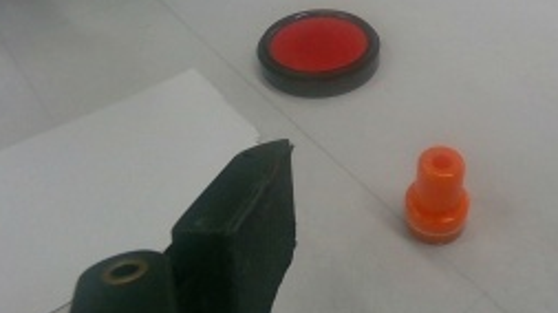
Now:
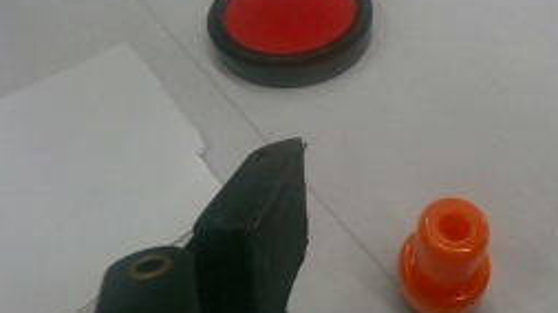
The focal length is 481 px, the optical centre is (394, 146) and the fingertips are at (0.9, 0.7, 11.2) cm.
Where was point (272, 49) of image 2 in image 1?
[307, 69]
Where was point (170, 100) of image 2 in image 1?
[230, 106]
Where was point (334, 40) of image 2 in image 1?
[351, 63]
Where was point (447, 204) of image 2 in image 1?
[437, 149]
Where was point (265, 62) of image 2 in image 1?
[300, 78]
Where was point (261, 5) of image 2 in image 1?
[297, 39]
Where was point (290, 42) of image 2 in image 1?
[320, 64]
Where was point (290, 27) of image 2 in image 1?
[319, 54]
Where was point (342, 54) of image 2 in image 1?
[358, 72]
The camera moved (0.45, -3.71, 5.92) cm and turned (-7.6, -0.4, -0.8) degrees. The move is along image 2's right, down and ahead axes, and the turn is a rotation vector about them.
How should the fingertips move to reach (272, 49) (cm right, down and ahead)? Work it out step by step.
Same point in image 1: (307, 69)
Lens distortion: small
Without the rotation = (307, 69) rotated by (7.6, 0.4, 0.8) degrees = (309, 1)
Disparity in y = 1 − 49 = -48 px
Pixels from centre = 1 − 146 = -145 px
Depth = (focal length × move down − pixels from centre × move ahead) / disparity = (481 × (-3.71) − (-145) × 5.92) / (-48) = (-1784.51 − (-858.4)) / (-48) = -926.11 / (-48) = 19.3 cm
Right of the camera = (x − centre x) × depth / focal length = (272 − 394) × 19.3 / 481 = -4.9 cm
Down from the camera = (y − centre y) × depth / focal length = (49 − 146) × 19.3 / 481 = -3.9 cm
Offset = (right, down, depth) − fingertips = (-4.9, -3.9, 19.3) − (0.9, 0.7, 11.2) = (-5.8, -4.6, 8.1) cm
Would closing now pinch that exact spot? no
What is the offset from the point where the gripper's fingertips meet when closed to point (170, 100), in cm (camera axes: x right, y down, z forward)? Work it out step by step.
Same point in image 1: (230, 106)
Lens distortion: small
Without the rotation = (230, 106) rotated by (7.6, 0.4, 0.8) degrees = (231, 38)
Disparity in y = 38 − 100 = -62 px
Pixels from centre = 38 − 146 = -108 px
Depth = (focal length × move down − pixels from centre × move ahead) / disparity = (481 × (-3.71) − (-108) × 5.92) / (-62) = (-1784.51 − (-639.36)) / (-62) = -1145.15 / (-62) = 18.5 cm
Right of the camera = (x − centre x) × depth / focal length = (170 − 394) × 18.5 / 481 = -8.6 cm
Down from the camera = (y − centre y) × depth / focal length = (100 − 146) × 18.5 / 481 = -1.8 cm
Offset = (right, down, depth) − fingertips = (-8.6, -1.8, 18.5) − (0.9, 0.7, 11.2) = (-9.5, -2.5, 7.3) cm
Would closing now pinch that exact spot? no
